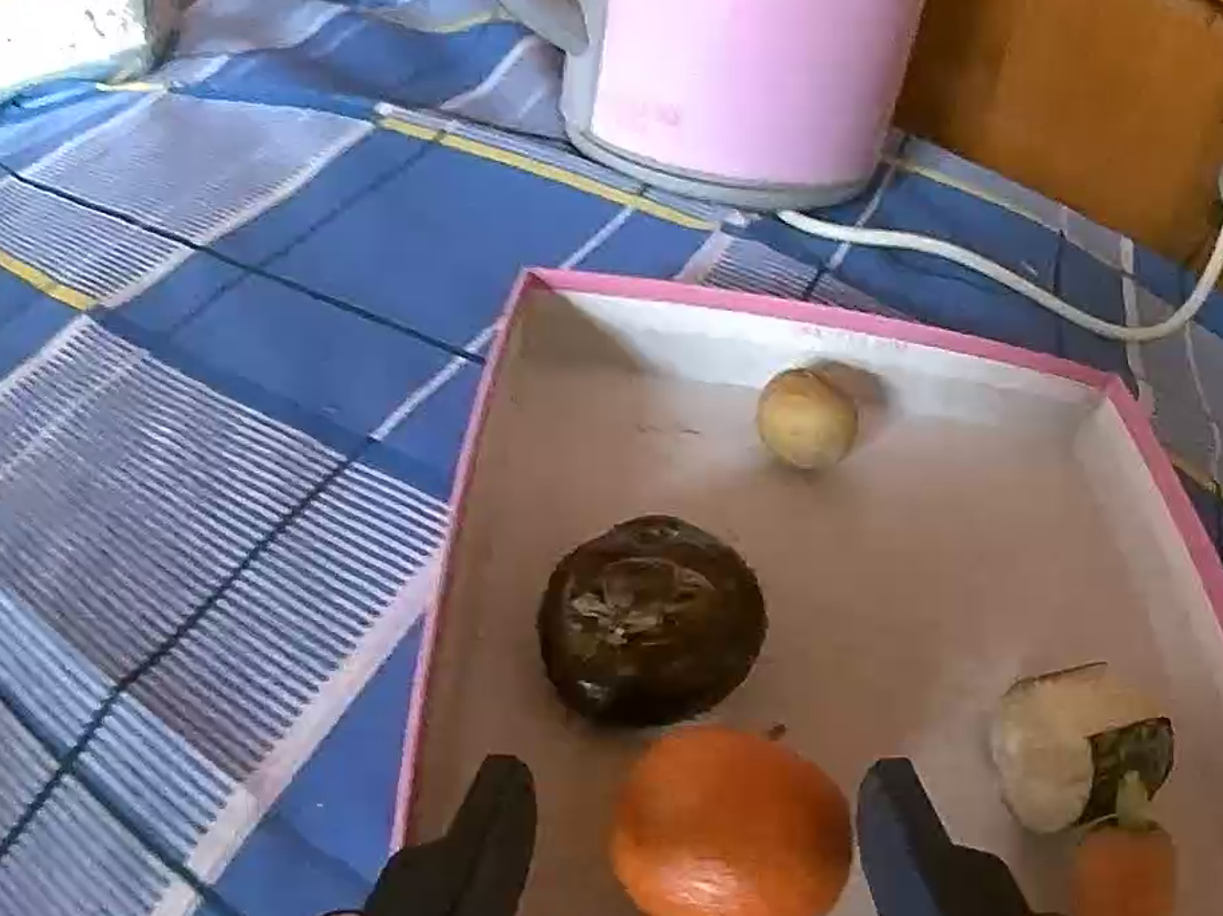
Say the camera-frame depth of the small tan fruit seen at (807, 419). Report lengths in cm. About 20.5 cm
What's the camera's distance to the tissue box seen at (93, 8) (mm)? About 310 mm
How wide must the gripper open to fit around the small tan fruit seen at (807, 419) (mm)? About 26 mm
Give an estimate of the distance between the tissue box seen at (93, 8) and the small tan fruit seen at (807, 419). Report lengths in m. About 0.500 m
